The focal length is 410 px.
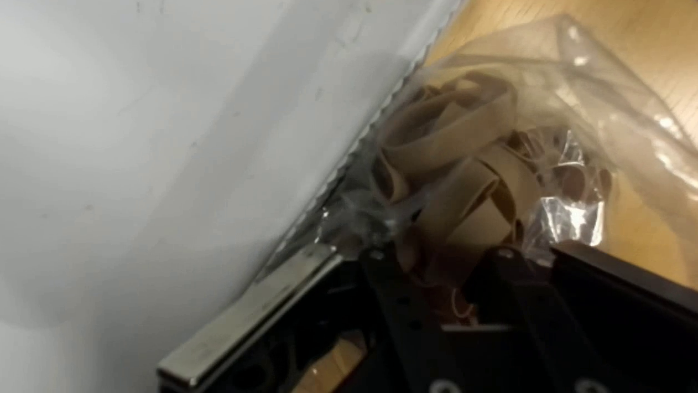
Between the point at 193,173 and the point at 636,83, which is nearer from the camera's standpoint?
the point at 193,173

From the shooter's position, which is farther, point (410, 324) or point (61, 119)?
point (61, 119)

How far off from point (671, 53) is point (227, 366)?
0.338 metres

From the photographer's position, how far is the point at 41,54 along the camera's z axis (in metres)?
0.140

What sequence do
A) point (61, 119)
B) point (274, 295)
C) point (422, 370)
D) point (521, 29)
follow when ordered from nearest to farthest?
point (422, 370) < point (274, 295) < point (61, 119) < point (521, 29)

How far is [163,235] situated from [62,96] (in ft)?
0.193

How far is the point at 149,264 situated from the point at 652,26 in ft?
1.100

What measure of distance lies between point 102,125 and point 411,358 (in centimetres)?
13.0

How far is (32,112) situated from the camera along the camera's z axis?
0.462 ft

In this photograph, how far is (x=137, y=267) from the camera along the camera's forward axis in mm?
147

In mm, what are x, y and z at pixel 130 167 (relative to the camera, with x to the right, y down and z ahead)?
(-77, -10, 143)

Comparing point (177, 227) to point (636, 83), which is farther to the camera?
point (636, 83)

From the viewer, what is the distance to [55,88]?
14.1 centimetres

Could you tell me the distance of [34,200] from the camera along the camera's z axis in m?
0.144

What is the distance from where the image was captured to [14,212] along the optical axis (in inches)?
5.67

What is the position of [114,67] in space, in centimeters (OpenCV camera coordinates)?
(-8.1, -4.5, 14.1)

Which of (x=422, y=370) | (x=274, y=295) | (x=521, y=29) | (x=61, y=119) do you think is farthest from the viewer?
(x=521, y=29)

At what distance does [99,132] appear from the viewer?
142mm

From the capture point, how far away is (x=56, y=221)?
145mm

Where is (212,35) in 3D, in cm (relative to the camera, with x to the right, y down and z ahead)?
(-4.6, -5.5, 13.8)

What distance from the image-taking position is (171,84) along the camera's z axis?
5.55 inches
